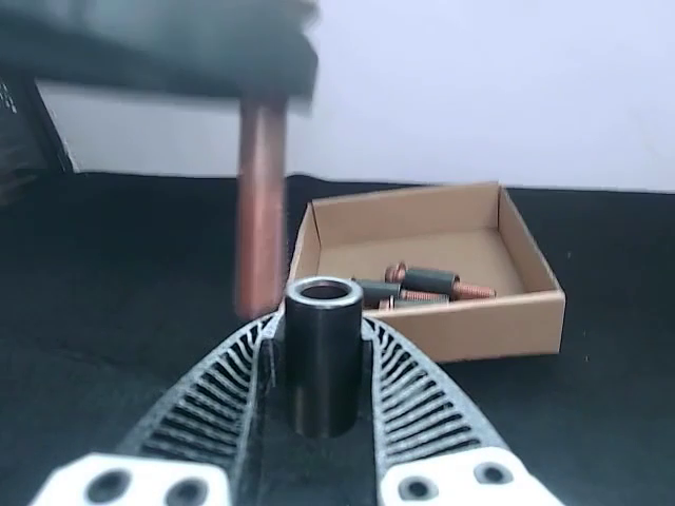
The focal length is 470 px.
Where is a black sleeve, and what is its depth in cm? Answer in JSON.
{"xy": [323, 352], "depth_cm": 11.3}
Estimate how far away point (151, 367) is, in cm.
30.9
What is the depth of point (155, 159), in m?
0.62
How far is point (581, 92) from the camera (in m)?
0.40
